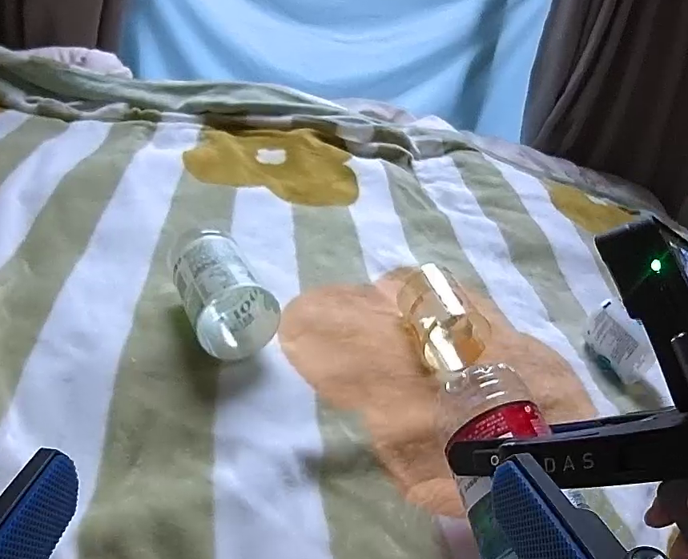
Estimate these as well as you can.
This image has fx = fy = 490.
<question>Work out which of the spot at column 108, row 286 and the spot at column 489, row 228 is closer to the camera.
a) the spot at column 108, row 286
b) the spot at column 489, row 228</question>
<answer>a</answer>
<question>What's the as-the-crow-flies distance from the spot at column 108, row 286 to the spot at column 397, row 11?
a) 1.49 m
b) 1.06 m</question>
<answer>b</answer>
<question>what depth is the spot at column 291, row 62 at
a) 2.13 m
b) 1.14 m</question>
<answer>b</answer>
